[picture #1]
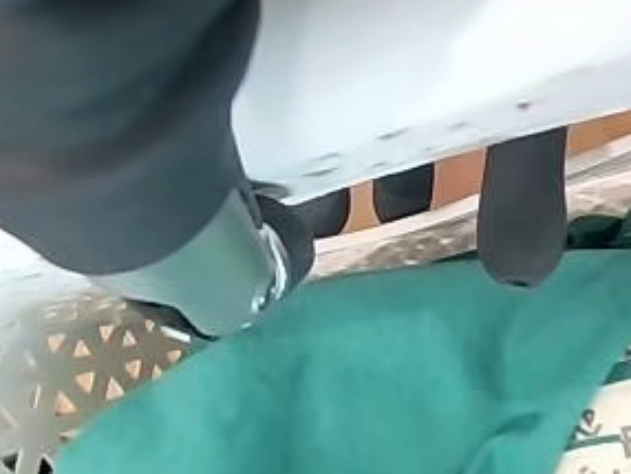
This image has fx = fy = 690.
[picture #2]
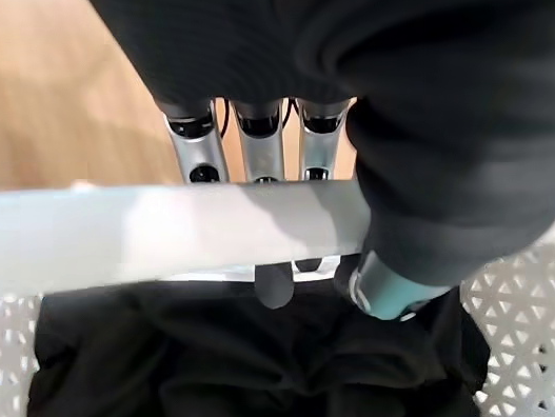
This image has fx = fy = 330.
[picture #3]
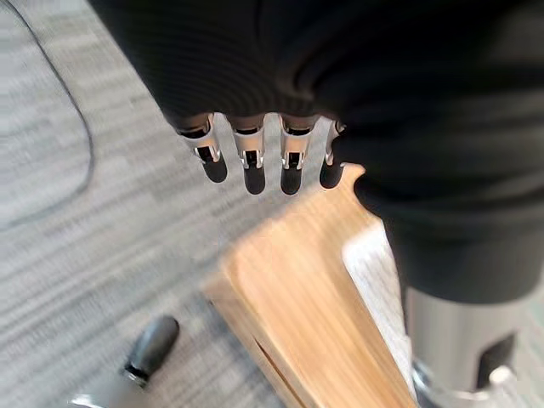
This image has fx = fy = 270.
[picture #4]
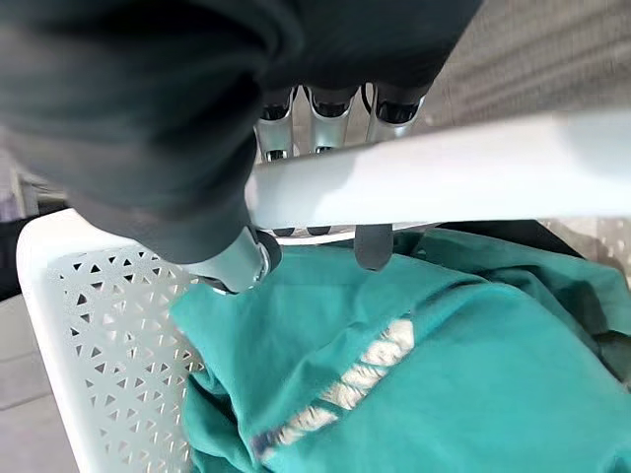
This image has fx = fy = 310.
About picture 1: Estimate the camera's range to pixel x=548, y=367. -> 153 mm.
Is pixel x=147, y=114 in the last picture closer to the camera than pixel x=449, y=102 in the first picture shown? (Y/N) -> Y.
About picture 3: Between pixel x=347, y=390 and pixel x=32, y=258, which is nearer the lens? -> Pixel x=347, y=390.
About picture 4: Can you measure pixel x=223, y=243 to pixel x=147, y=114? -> 37 mm.
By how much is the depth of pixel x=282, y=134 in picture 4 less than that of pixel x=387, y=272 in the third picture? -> 41 mm.
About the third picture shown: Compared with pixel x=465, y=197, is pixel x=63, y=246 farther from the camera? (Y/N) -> Y.
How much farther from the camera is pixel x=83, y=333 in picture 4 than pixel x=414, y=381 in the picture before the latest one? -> 82 mm.
